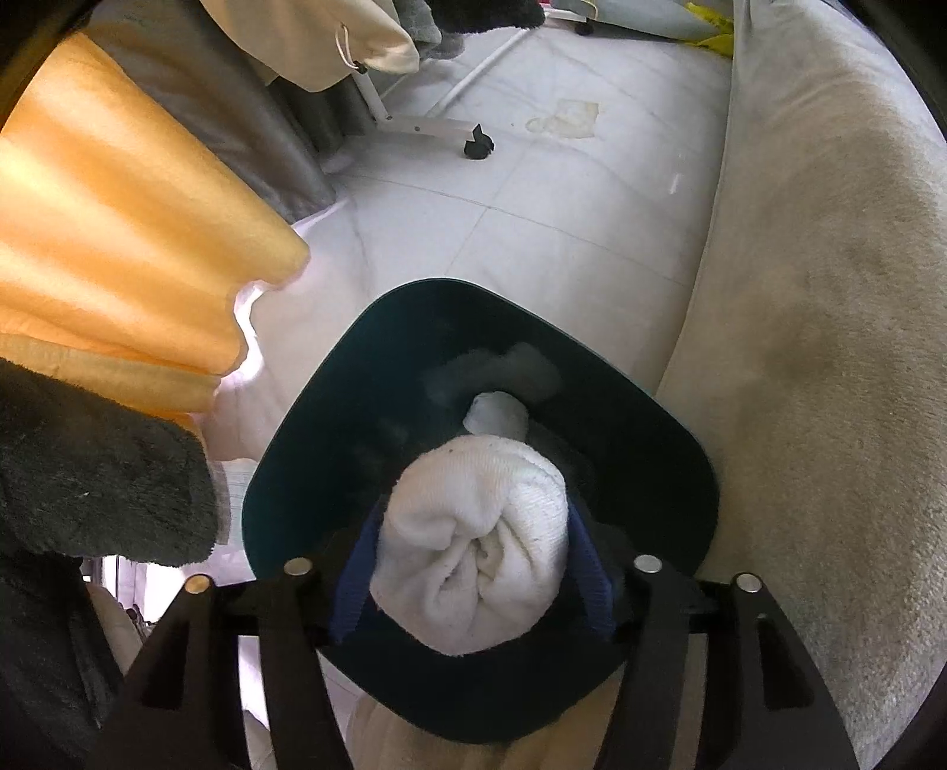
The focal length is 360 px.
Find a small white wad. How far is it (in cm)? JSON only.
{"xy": [498, 415], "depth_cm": 40.0}
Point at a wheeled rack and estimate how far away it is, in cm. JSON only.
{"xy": [450, 128], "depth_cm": 48.0}
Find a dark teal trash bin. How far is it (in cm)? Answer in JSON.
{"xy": [681, 474], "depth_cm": 16.4}
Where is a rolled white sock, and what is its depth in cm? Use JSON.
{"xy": [474, 545], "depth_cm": 9.9}
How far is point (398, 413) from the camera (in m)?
0.298
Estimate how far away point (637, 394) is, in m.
0.162
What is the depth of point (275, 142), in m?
0.375
